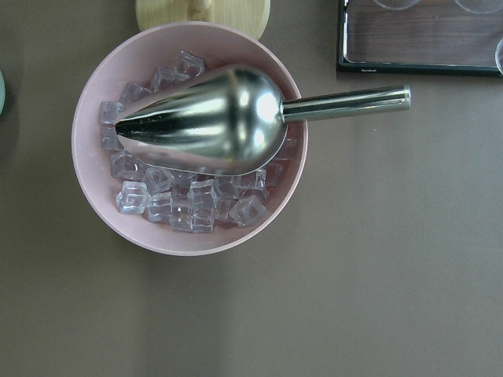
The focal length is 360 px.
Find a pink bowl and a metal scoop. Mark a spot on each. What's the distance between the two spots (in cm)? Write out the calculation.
Pink bowl: pixel (222, 46), depth ≈ 33.0 cm
Metal scoop: pixel (218, 125), depth ≈ 29.2 cm
Offset across the image ≈ 7.8 cm
Depth offset = 33.0 − 29.2 = 3.8 cm
Total distance = √(offset across the image² + depth offset²) = √(7.8² + 3.8²) = 8.7 cm
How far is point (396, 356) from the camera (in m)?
0.379
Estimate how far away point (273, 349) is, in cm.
38.5
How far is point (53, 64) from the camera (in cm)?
41.7
